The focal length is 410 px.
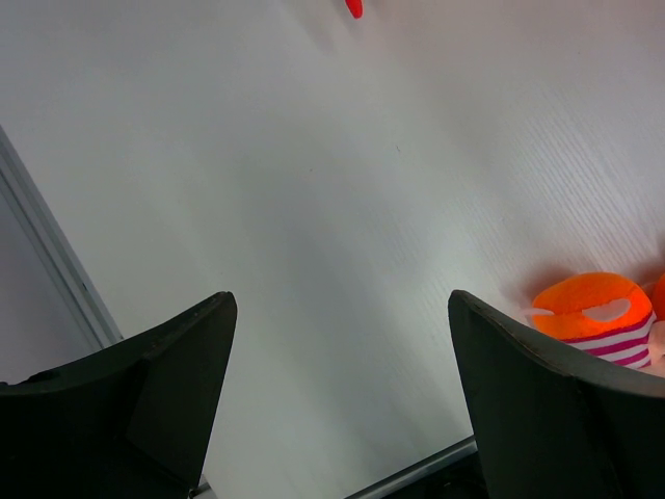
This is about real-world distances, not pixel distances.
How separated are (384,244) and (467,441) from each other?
0.206 metres

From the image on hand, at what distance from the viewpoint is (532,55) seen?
0.362 metres

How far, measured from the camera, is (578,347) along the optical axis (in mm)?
309

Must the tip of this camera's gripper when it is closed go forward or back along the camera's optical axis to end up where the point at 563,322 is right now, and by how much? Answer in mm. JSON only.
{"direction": "forward", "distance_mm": 166}

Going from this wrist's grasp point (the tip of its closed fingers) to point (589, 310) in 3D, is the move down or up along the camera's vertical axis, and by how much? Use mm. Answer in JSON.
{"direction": "down", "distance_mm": 26}

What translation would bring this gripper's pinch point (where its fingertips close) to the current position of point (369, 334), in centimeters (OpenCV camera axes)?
(3.0, 6.3, 24.9)

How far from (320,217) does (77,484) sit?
0.340 meters

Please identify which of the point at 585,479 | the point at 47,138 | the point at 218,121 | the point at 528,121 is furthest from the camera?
the point at 47,138

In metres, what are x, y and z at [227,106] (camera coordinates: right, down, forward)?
(-0.111, -0.144, 0.405)

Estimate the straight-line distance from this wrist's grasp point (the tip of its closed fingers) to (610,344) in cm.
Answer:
25.2

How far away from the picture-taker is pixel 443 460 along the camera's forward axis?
1.289ft

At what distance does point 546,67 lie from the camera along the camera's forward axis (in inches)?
14.23

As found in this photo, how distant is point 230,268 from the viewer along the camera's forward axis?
16.33 inches

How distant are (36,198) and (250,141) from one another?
0.256m

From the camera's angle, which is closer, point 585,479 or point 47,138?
point 585,479

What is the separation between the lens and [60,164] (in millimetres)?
436

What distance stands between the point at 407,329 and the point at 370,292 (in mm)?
50

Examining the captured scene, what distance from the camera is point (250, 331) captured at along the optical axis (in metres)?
0.415

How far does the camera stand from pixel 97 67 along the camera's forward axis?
42.3cm

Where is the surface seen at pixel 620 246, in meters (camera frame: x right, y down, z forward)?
(0.255, -0.003, 0.361)

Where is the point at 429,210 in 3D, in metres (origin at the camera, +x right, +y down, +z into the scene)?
(0.087, -0.037, 0.383)

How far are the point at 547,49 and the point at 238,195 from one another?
1.043 feet

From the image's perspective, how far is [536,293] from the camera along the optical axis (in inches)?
14.71

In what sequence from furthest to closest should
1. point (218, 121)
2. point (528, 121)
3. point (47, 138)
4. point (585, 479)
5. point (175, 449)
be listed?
point (47, 138) → point (218, 121) → point (528, 121) → point (175, 449) → point (585, 479)

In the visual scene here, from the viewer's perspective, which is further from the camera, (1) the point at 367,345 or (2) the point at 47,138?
(2) the point at 47,138

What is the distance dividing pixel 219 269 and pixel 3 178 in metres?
0.286

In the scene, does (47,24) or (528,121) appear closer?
(528,121)
